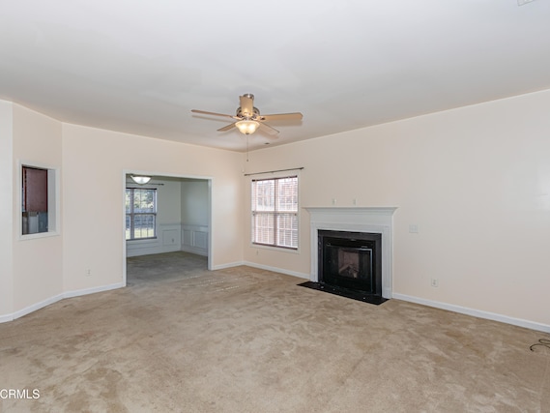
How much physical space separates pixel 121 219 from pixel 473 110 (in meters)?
5.66

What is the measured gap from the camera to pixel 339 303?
4.58 meters

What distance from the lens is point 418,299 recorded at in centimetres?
463

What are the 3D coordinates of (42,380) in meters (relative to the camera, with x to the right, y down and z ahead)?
(-1.95, 1.45, 2.46)

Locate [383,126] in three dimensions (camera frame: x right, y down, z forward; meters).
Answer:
(1.72, -1.28, 4.95)

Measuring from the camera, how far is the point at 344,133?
17.8 feet

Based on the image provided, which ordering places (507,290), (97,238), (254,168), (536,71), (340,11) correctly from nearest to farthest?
(340,11)
(536,71)
(507,290)
(97,238)
(254,168)

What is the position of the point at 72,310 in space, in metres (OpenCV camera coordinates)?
(-2.80, 1.44, 4.10)

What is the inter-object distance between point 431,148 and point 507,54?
1.81 m

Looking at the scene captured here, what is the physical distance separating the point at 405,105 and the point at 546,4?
1.95m

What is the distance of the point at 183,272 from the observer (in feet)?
21.6

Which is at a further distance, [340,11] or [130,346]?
[130,346]

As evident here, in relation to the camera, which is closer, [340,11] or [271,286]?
[340,11]

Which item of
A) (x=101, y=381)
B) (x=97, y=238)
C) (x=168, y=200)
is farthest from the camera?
(x=168, y=200)

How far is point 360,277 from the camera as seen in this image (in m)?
5.19

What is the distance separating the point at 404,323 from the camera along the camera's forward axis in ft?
12.5

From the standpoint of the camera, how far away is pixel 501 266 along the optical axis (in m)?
3.93

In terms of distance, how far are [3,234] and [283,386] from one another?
380 cm

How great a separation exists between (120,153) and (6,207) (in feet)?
6.52

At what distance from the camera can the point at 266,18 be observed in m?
2.14

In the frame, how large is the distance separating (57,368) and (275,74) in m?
3.39

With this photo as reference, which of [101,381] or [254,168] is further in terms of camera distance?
[254,168]

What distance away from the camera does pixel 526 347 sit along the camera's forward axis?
10.6 ft
